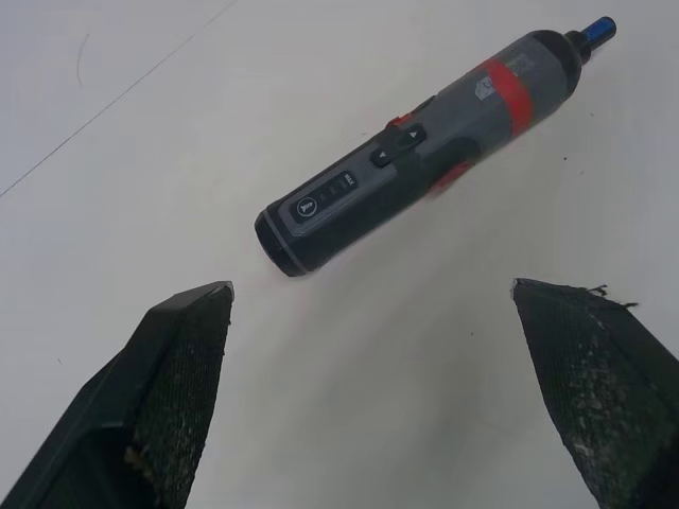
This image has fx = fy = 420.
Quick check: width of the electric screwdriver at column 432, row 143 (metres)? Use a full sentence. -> The electric screwdriver at column 432, row 143 is roughly 0.032 m across.
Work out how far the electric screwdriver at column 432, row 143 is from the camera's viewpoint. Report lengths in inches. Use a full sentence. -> The estimated depth of the electric screwdriver at column 432, row 143 from the camera is 6.3 in.
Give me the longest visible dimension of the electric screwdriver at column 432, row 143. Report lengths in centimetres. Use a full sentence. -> The estimated length of the electric screwdriver at column 432, row 143 is 17.7 cm.
